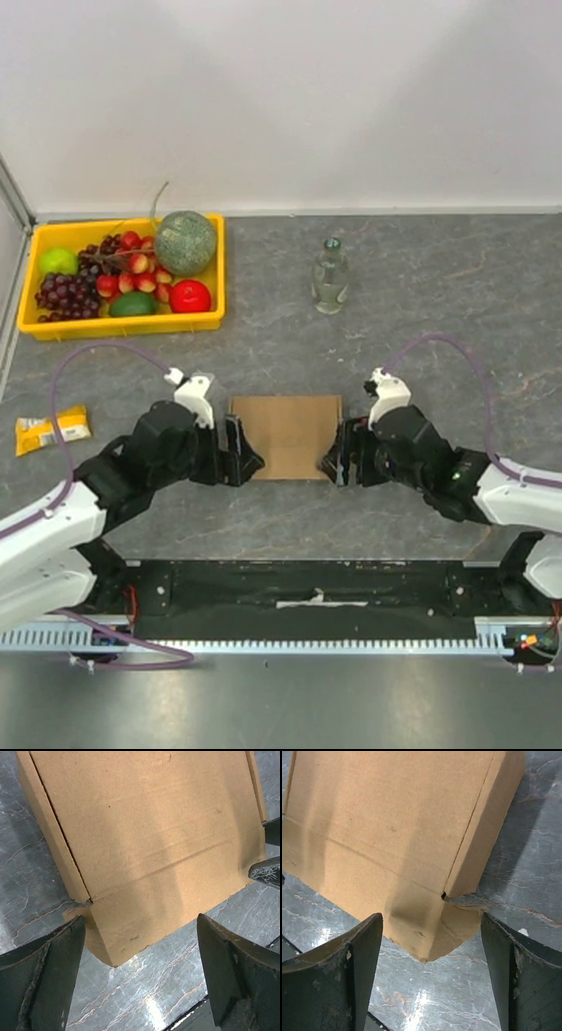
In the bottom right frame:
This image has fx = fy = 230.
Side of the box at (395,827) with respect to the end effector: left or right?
Measured against the claw, the box at (395,827) lies left.
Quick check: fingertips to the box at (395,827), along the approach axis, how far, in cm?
Measured along the approach axis, the fingertips are short of the box at (395,827) by 4.3 centimetres.
